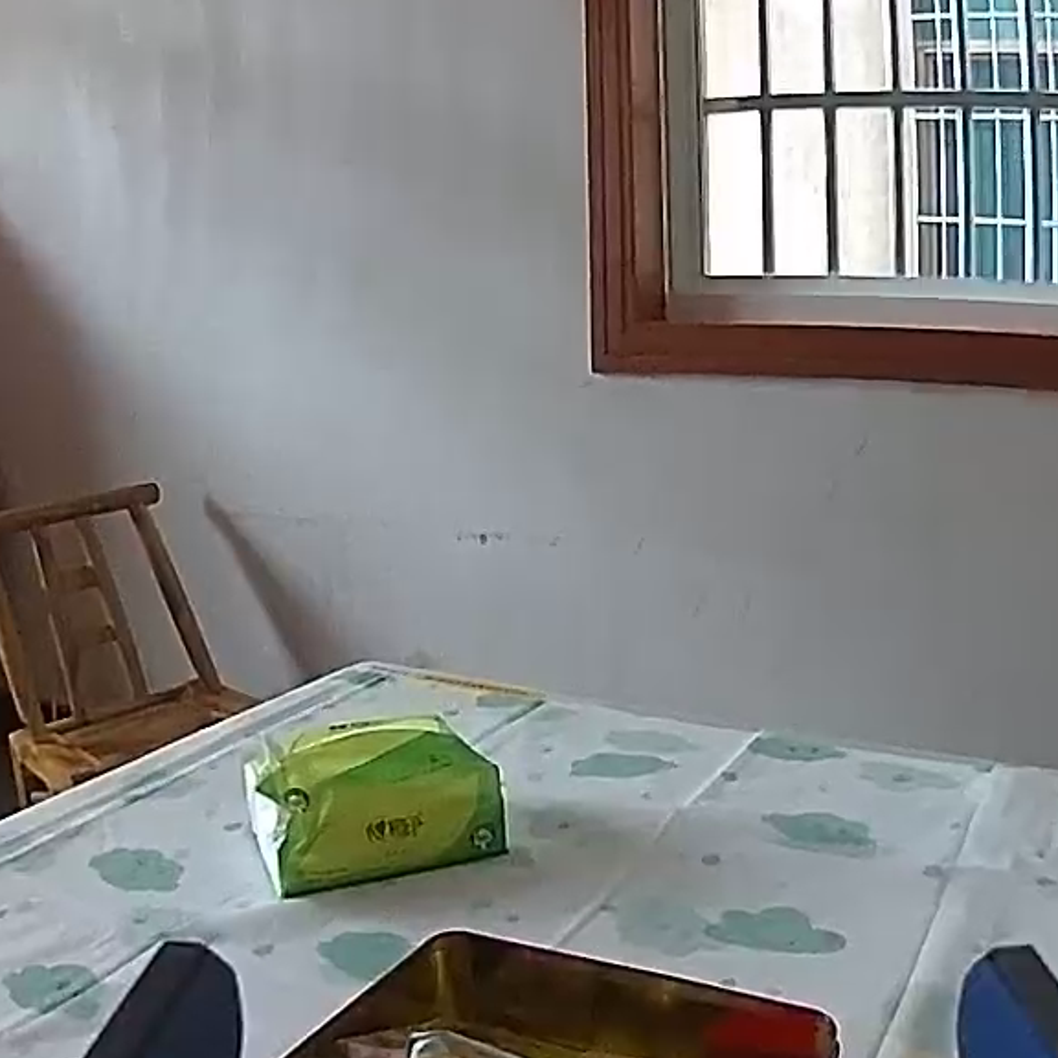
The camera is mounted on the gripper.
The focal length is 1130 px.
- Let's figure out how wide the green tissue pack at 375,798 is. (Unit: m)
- Approx. 0.089 metres
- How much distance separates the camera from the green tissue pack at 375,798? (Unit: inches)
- Approx. 23.8 inches
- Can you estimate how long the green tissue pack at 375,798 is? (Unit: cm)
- Approx. 14.0 centimetres
